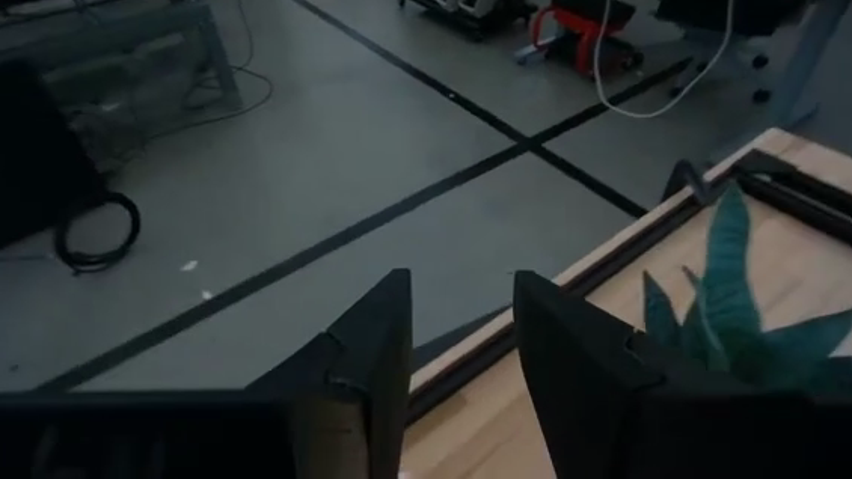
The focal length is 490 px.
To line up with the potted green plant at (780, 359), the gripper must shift right.
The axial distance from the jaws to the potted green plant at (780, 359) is 16 cm.
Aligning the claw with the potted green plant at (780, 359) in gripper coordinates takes 22 cm right and 13 cm down.
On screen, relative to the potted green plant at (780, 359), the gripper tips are higher.
